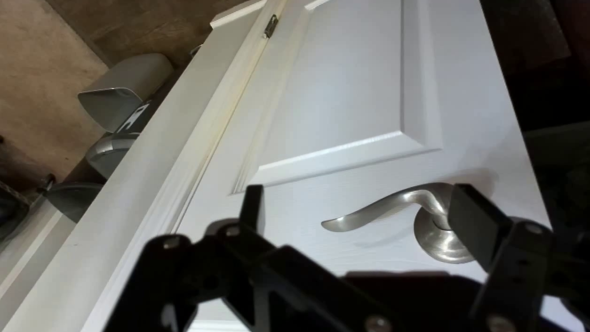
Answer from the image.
depth from camera for the surface at (387, 187)
Use centimetres. A rough figure will do. Answer in JSON.
=> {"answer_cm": 36}
what is distance of the surface at (167, 162) to the camera
Use centimetres. A rough figure will do. Answer in JSON.
=> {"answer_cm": 68}
Which is at less depth: the surface at (410, 142) or the surface at (240, 246)? Answer in JSON.
=> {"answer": "surface at (240, 246)"}
Please determine whether the surface at (288, 113) is closer to the camera than the surface at (27, 61). Answer in JSON.
=> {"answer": true}
Tell me the distance between the camera and the surface at (236, 9). Use centimetres. A rough figure will do. Answer in JSON.
=> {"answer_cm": 115}
